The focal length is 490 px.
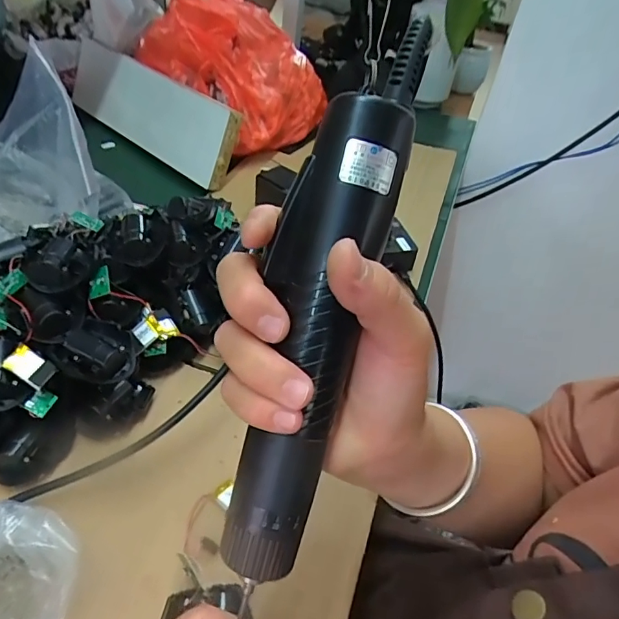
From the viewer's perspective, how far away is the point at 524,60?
79.0 centimetres

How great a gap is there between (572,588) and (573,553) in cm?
2.0

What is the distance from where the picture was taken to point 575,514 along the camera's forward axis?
26.7 centimetres

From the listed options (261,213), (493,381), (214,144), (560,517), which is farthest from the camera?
(493,381)

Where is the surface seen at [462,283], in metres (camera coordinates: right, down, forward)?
(0.336, -0.056, 1.079)

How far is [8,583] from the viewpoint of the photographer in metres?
0.305

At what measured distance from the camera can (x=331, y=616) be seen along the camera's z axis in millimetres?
328

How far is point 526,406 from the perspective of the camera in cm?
117.7

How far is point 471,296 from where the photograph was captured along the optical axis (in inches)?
42.99

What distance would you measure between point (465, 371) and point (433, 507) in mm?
948

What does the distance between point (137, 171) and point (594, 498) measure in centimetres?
72.8

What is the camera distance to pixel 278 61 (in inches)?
30.91

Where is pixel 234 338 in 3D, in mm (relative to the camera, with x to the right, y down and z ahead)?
(-30, 11, 193)

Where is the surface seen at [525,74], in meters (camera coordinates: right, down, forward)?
(0.366, -0.399, 0.832)

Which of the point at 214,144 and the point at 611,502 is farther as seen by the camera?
the point at 214,144

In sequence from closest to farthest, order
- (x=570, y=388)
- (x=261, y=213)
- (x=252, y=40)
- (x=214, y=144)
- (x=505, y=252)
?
(x=261, y=213), (x=570, y=388), (x=214, y=144), (x=252, y=40), (x=505, y=252)

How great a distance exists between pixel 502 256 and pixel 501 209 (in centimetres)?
12.5

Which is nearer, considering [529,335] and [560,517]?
[560,517]

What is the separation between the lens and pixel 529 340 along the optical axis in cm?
110.5

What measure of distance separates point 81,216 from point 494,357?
3.193 feet

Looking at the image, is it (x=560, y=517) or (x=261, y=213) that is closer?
(x=261, y=213)

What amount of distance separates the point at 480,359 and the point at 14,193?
38.62 inches

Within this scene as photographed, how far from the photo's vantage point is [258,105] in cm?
73.7
